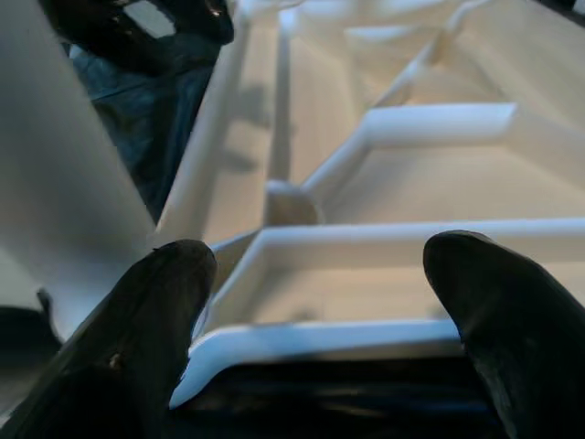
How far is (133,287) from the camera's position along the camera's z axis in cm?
7.1

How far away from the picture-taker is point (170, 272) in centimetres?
7.9

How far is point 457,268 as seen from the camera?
8.7cm

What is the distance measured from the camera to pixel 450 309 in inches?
3.68

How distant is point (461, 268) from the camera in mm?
85

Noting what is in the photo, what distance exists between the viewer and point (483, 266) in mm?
78

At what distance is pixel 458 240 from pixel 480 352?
0.026 meters

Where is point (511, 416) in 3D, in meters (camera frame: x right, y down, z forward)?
(0.040, 0.037, 0.068)

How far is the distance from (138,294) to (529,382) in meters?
0.071

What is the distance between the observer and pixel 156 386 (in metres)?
0.066

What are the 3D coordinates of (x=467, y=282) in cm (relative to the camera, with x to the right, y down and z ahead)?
(3.9, 1.5, 8.2)

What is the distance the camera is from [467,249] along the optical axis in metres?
0.086

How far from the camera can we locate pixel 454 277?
0.088 metres

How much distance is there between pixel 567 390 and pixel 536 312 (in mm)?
12

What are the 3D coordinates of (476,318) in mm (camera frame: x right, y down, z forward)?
(39, 22, 78)

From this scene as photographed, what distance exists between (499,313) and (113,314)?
0.072m
